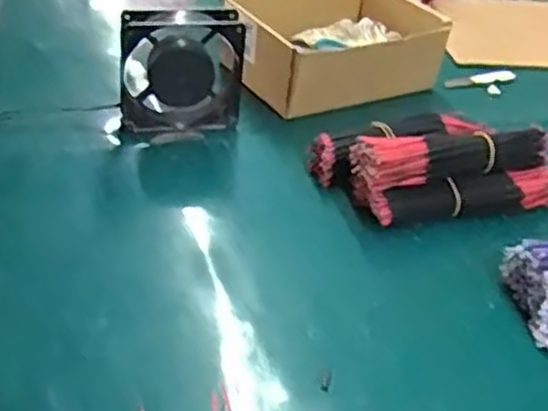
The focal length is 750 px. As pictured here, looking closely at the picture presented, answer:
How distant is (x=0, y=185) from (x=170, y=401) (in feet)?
0.95

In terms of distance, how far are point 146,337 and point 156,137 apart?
271 millimetres

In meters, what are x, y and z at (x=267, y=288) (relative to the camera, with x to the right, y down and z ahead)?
(-0.006, 0.068, 0.629)

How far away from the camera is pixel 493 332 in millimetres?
615

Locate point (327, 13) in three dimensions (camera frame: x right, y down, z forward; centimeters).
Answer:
(6.8, -24.9, 96.5)

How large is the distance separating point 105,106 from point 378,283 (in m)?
0.33

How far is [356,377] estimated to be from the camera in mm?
558

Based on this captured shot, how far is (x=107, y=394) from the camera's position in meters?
0.52

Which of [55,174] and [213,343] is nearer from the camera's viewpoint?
[213,343]

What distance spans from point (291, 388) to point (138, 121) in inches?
13.94

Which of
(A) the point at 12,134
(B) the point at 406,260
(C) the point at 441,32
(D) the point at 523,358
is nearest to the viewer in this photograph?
(D) the point at 523,358

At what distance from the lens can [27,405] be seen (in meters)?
0.50

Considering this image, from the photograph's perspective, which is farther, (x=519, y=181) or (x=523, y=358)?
(x=519, y=181)

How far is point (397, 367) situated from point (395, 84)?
1.363ft

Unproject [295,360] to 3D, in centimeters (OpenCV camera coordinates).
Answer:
(1.4, 11.2, 56.2)

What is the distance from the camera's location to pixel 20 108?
30.33 inches

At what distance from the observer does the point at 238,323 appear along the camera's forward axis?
0.59 m

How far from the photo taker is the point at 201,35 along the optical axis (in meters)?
0.76

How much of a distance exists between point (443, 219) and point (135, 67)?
13.06 inches

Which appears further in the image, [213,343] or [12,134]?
[12,134]

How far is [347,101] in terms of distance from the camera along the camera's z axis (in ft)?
2.82

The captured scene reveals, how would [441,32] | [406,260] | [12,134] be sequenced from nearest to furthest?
[406,260] → [12,134] → [441,32]

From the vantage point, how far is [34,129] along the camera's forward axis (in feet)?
2.46
